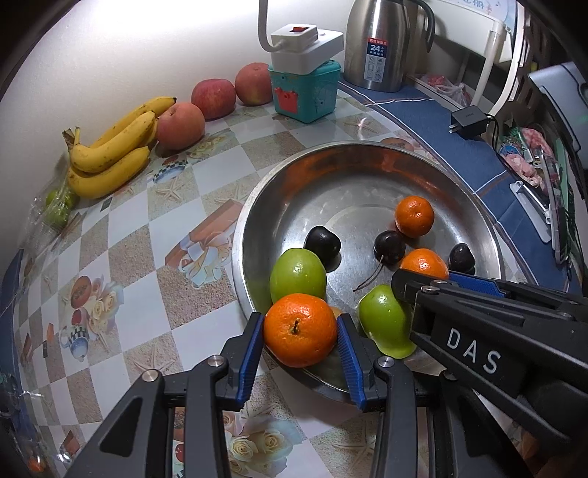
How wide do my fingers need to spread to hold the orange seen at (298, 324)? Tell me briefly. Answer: Around 3.7 centimeters across.
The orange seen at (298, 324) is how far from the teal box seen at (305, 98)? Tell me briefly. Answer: Estimated: 26.9 centimeters.
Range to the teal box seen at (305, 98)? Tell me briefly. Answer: 23.4 centimeters, roughly.
